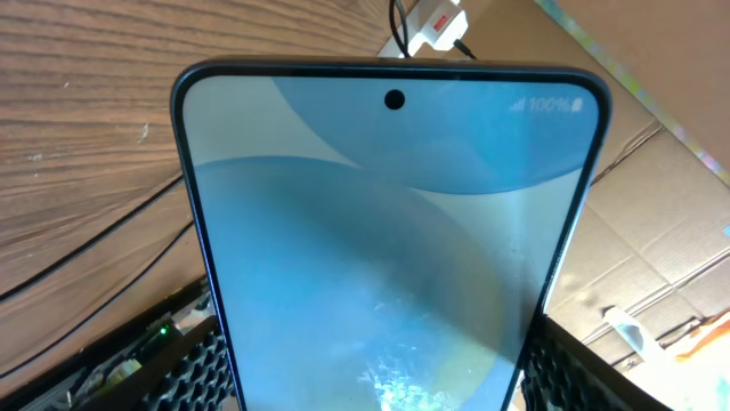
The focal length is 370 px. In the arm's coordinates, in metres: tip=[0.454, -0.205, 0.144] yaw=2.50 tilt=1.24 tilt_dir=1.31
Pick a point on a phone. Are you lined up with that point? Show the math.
Phone: pixel (389, 172)
Where the gripper would land if it went straight down: (362, 337)
Gap right in the picture ≈ 0.032 m
Gap up in the picture ≈ 0.030 m
Picture right, in the arm's axes = (cos(yaw), sin(yaw)) = (cos(2.50), sin(2.50)) = (-0.801, 0.598)
Picture up, in the arm's axes = (-sin(yaw), cos(yaw)) = (-0.598, -0.801)
Move = gap right · picture right + gap up · picture up = 0.032 · (-0.801, 0.598) + 0.030 · (-0.598, -0.801) = (-0.044, -0.005) m
New position = tip + move = (0.454, -0.205) + (-0.044, -0.005) = (0.410, -0.210) m
Distance to move = √((-0.044)² + (-0.005)²) = 0.044 m
Lined up (within 0.02 m)? 0.044 ≥ 0.02, so no
